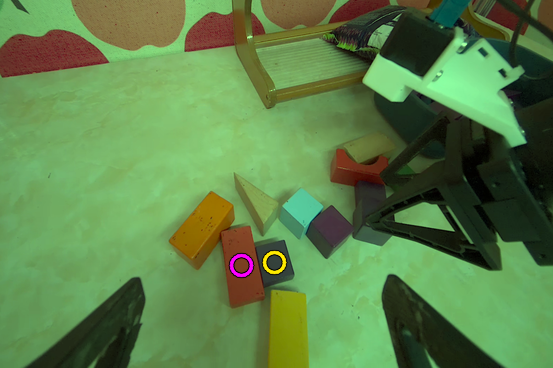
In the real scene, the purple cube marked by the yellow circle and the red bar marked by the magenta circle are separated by 0.029 meters, point to point.
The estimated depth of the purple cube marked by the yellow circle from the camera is 0.211 meters.
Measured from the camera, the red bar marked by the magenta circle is 0.208 meters away.
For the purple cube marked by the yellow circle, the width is 0.029 meters.
